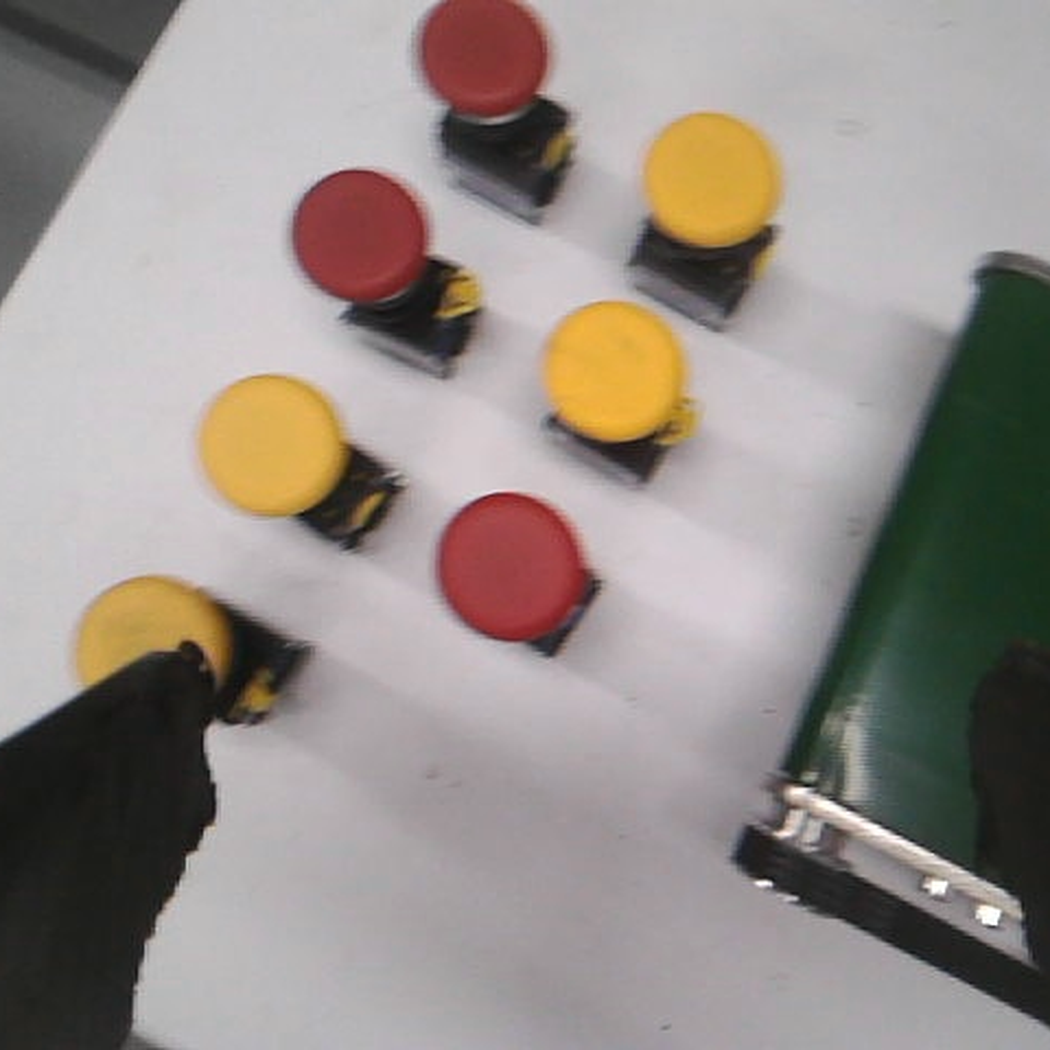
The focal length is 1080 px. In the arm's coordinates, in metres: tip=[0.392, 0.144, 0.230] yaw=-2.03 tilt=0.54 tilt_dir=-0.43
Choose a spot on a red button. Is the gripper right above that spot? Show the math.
Red button: pixel (362, 228)
Where the gripper would land: (588, 716)
Offset right in the image ≈ -0.065 m
Offset up in the image ≈ 0.127 m
Image right, in the arm's axes = (cos(yaw), sin(yaw)) = (cos(-2.03), sin(-2.03)) = (-0.443, -0.896)
Image up, in the arm's axes = (-sin(yaw), cos(yaw)) = (0.896, -0.443)
Move = offset right × image right + offset up × image up = -0.065 × (-0.443, -0.896) + 0.127 × (0.896, -0.443) = (0.143, 0.002) m
Target = tip + move = (0.392, 0.144) + (0.143, 0.002) = (0.535, 0.146) m
Length of the move = √(0.143² + 0.002²) = 0.143 m
Lined up (within 0.02 m)? 0.143 ≥ 0.02, so no
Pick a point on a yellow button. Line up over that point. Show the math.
Yellow button: pixel (712, 165)
Where the gripper would land: (588, 716)
Offset right in the image ≈ 0.028 m
Offset up in the image ≈ 0.148 m
Image right, in the arm's axes = (cos(yaw), sin(yaw)) = (cos(-2.03), sin(-2.03)) = (-0.443, -0.896)
Image up, in the arm's axes = (-sin(yaw), cos(yaw)) = (0.896, -0.443)
Move = offset right × image right + offset up × image up = 0.028 × (-0.443, -0.896) + 0.148 × (0.896, -0.443) = (0.120, -0.091) m
Target = tip + move = (0.392, 0.144) + (0.120, -0.091) = (0.512, 0.053) m
Length of the move = √(0.120² + (-0.091)²) = 0.151 m
Lined up before the move (within 0.02 m)? 0.151 ≥ 0.02, so no
